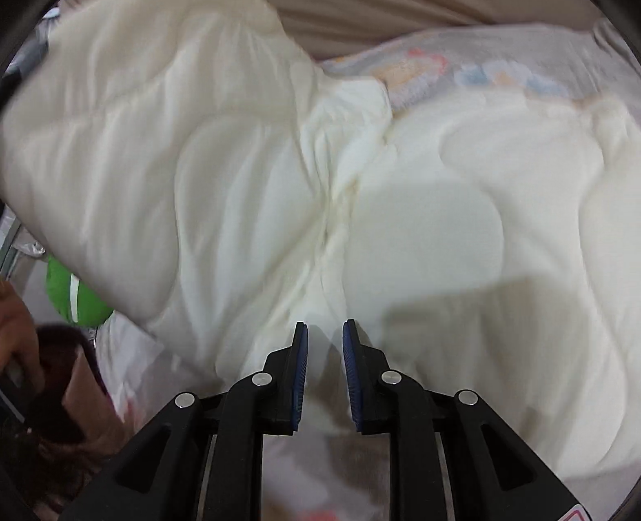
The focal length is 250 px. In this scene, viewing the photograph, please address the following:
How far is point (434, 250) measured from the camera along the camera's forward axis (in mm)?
134

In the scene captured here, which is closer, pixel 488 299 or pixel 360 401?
pixel 360 401

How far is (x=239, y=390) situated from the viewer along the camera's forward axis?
0.236 ft

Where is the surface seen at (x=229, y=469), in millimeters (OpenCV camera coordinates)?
(-22, 49, 42)

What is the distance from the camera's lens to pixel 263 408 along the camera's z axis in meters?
0.069

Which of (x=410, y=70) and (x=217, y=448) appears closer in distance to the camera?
(x=217, y=448)

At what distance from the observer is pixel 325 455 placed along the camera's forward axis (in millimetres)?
109

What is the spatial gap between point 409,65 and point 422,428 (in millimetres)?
466

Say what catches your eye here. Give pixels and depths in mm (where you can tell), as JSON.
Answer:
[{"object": "green cushion", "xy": [73, 301]}, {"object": "garment", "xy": [425, 222], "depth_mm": 143}]

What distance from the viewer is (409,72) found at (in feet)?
1.006

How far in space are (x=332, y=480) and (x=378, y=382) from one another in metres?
0.081

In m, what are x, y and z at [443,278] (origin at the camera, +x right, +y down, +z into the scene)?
(0.066, 0.010, 0.125)

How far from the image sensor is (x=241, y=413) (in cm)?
6.1

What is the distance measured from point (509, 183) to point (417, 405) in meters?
0.135

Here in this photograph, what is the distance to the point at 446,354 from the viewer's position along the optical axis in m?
0.109

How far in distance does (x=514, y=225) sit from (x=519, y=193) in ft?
0.072

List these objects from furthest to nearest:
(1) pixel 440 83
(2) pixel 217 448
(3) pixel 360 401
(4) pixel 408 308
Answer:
(1) pixel 440 83 > (4) pixel 408 308 > (3) pixel 360 401 > (2) pixel 217 448

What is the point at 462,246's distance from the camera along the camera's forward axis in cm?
12.5
